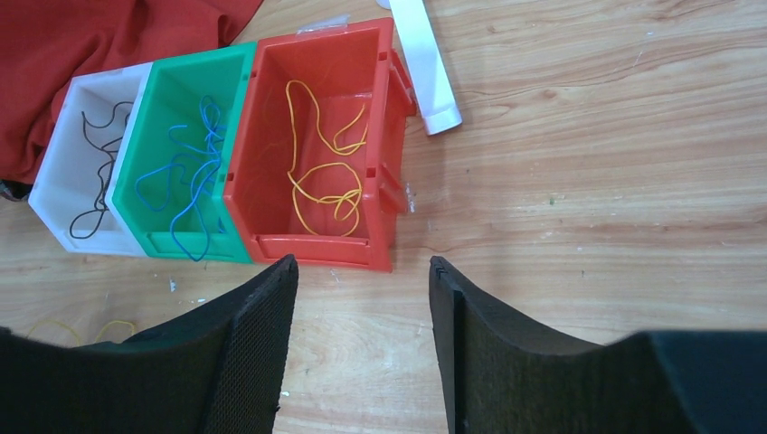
Moving straight along its axis, the tool tip reaches the level of the red bin at (342, 61) after 22 cm.
Moving straight along its axis, the tool tip reaches the level of the white bin at (68, 194) after 19 cm.
In the left-right direction, the white bin at (68, 194) is displaced from the claw by 31 cm left.
